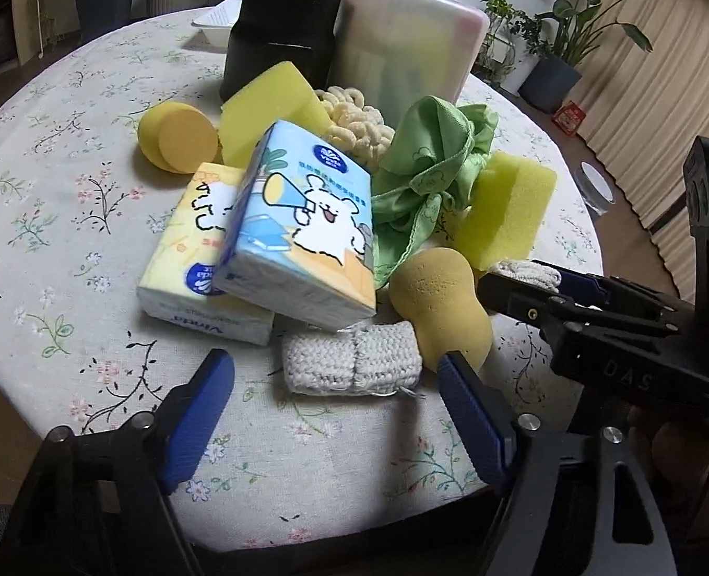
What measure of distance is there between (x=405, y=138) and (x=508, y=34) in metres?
2.551

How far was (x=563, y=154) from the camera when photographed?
1728 millimetres

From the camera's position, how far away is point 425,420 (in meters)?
0.127

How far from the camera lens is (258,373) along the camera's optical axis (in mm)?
120

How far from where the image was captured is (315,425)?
4.49 inches

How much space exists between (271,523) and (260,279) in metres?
0.087

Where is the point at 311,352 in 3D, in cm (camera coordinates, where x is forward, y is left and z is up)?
(11.1, 1.5, -2.3)

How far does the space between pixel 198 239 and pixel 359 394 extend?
85mm

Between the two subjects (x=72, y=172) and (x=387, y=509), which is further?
(x=72, y=172)

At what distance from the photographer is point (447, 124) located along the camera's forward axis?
131mm

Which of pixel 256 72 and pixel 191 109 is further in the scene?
pixel 256 72

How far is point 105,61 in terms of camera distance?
197 millimetres

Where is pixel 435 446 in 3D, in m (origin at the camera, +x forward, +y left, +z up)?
(0.121, -0.035, -0.067)

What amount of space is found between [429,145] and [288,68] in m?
0.096

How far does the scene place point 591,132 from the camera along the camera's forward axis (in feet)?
6.727

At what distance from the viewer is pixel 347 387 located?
0.364 feet

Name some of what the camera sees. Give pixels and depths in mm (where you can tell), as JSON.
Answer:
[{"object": "tan gourd-shaped sponge", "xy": [441, 303], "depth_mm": 127}, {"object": "round floral table", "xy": [50, 230]}, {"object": "green cloth", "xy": [434, 162], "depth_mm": 141}, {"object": "translucent lidded box", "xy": [405, 42], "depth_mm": 166}, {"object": "black container", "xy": [285, 26], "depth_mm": 153}, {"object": "white tray", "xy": [217, 21]}]

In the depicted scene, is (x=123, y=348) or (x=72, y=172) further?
(x=72, y=172)
